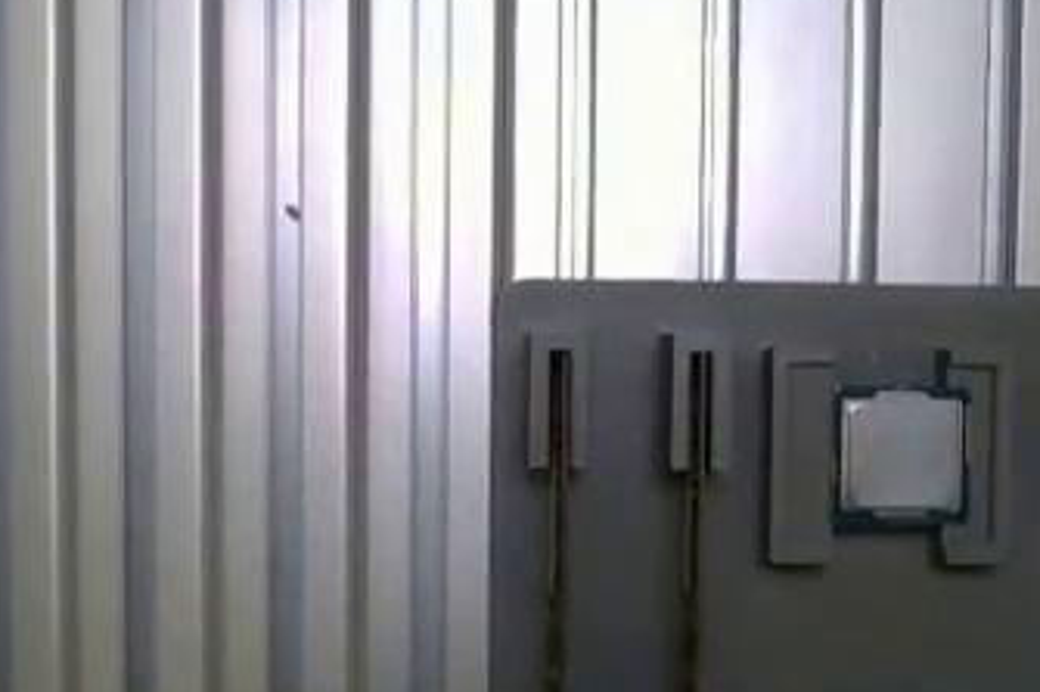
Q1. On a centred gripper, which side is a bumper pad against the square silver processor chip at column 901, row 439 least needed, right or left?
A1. left

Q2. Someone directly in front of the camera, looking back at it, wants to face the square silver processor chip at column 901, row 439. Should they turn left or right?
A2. left

